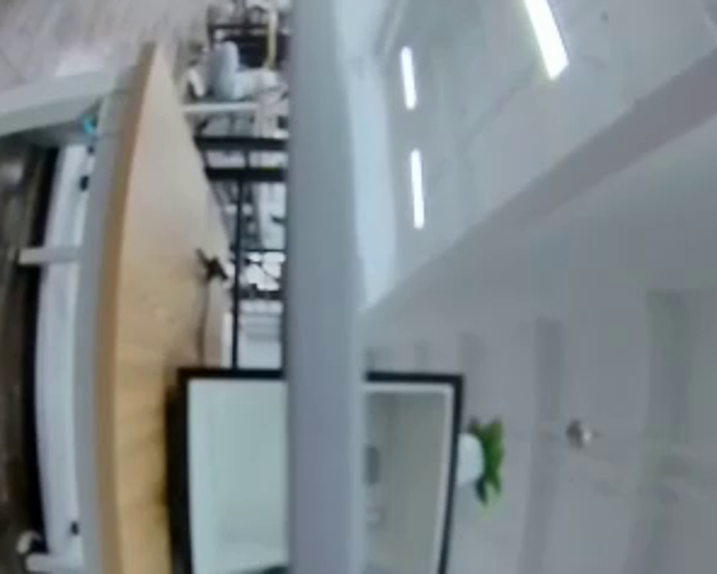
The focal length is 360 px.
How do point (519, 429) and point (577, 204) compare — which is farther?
point (519, 429)

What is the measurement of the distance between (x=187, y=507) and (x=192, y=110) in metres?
3.37

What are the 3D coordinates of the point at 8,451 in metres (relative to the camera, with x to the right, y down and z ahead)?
(-1.232, 0.513, 0.844)

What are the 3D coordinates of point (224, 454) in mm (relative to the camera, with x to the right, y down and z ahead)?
(-271, 333, 649)

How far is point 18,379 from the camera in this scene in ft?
3.20

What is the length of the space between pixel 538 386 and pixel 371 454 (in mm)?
3036

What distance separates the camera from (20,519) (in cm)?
80.7

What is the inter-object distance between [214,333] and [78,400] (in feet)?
1.99

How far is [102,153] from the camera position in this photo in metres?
0.40

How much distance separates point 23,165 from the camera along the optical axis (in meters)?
1.05

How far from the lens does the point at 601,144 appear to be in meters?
1.39

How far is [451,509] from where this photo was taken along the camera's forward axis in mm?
538

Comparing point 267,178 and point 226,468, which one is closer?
point 226,468

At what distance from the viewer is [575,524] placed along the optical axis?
8.009ft

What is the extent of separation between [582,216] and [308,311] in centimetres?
200.7

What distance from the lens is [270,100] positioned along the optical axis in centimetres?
306.4
